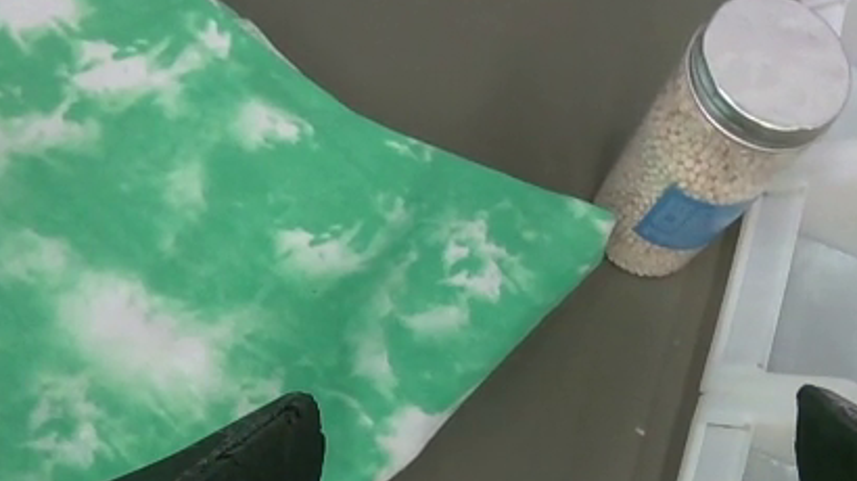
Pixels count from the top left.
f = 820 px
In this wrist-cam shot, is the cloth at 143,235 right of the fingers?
no
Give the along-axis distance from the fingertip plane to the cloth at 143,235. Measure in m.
0.155 m
